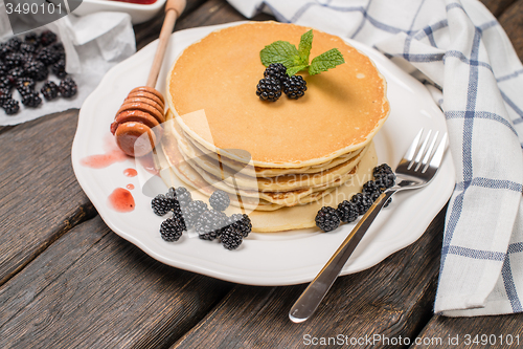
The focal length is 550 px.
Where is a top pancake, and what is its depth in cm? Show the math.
Location: (280, 121)
Edges: (167, 83), (387, 114)
Apparent size = sqrt((387 - 167)**2 + (114 - 83)**2) = 222 px
Physical size ~ 16.4 cm
Distance from the camera = focal length * physical size / apparent size = 550 * 16.4 / 222 = 40.6 cm
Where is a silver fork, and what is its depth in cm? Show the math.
Location: (406, 179)
Edges: (291, 320), (446, 133)
Apparent size = sqrt((446 - 291)**2 + (320 - 133)**2) = 243 px
Physical size ~ 17.5 cm
Distance from the camera = focal length * physical size / apparent size = 550 * 17.5 / 243 = 39.6 cm
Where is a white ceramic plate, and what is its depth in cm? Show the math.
Location: (260, 246)
Edges: (75, 171), (446, 199)
Apparent size = sqrt((446 - 75)**2 + (199 - 171)**2) = 372 px
Physical size ~ 25.6 cm
Distance from the camera = focal length * physical size / apparent size = 550 * 25.6 / 372 = 37.8 cm
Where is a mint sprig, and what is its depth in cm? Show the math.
Location: (300, 56)
Edges: (259, 52), (344, 61)
Apparent size = sqrt((344 - 259)**2 + (61 - 52)**2) = 85 px
Physical size ~ 6.5 cm
Distance from the camera = focal length * physical size / apparent size = 550 * 6.5 / 85 = 42.1 cm
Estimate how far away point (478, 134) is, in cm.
41.8
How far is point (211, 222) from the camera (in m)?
0.362
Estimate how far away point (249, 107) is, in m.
0.403
